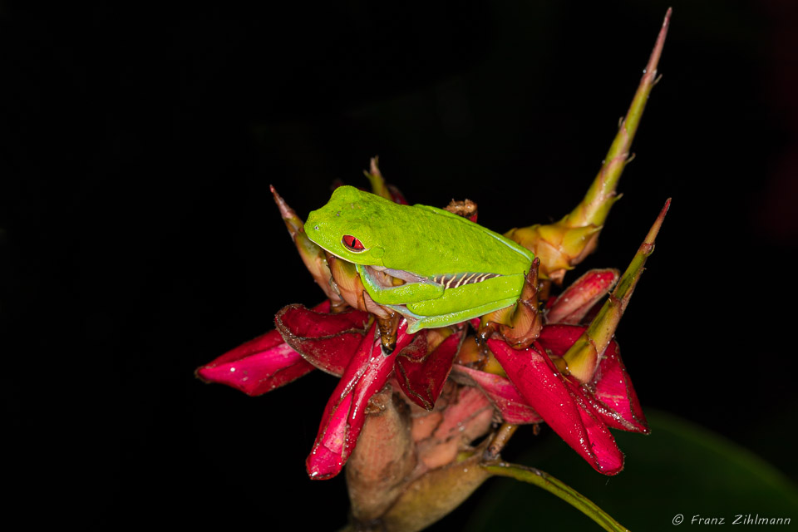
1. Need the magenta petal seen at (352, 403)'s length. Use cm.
3.9 centimeters
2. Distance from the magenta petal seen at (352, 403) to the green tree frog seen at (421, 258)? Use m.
0.039 meters
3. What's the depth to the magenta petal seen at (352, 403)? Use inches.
7.8 inches
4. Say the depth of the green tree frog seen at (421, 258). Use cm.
21.6 centimeters
